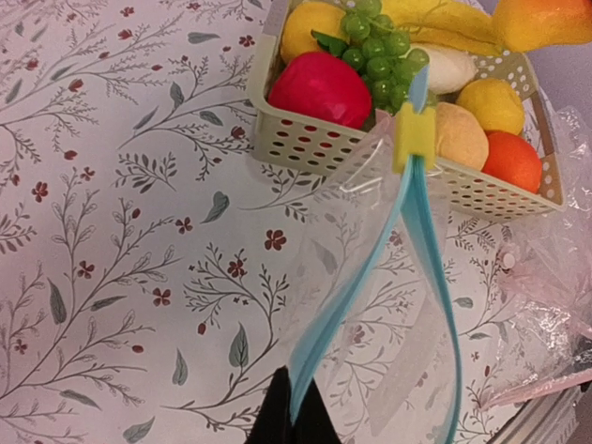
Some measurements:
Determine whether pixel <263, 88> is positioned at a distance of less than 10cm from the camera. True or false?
False
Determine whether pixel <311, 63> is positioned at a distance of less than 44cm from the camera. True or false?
True
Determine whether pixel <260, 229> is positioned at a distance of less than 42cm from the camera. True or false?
True
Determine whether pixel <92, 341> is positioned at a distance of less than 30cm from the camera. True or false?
True
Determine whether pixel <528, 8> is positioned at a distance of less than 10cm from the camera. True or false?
False
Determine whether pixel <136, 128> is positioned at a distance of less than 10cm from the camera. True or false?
False
